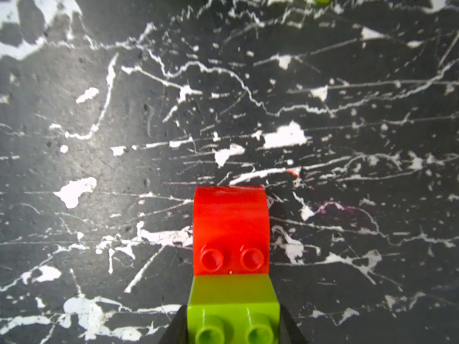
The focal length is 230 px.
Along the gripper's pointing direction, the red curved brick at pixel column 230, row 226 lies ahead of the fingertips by 1.4 centimetres.
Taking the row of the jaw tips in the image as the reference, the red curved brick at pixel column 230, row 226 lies above it.
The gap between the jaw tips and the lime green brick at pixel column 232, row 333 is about 1.7 centimetres.
